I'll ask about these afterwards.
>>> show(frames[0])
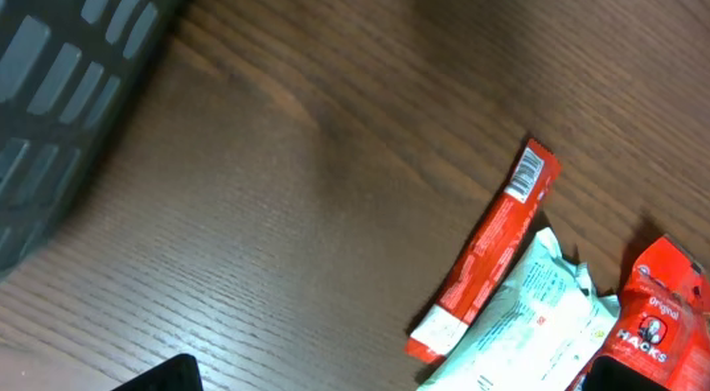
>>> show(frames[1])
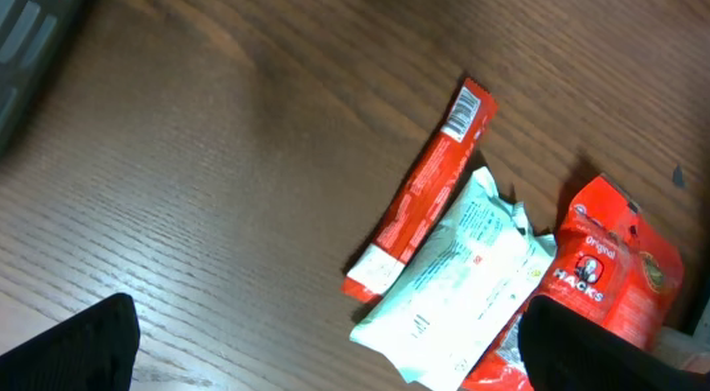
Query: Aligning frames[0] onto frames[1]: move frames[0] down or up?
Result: up
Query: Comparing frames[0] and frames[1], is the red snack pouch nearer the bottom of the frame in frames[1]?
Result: no
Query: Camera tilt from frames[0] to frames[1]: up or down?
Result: down
